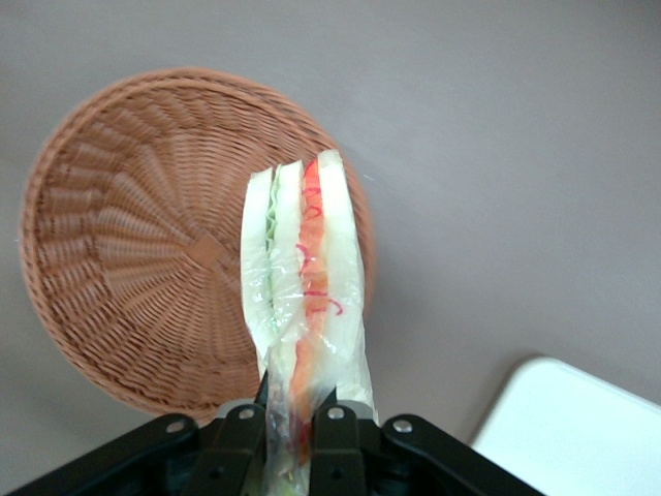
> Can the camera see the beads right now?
No
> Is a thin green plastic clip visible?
No
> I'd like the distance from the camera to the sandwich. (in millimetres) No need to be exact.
149 millimetres
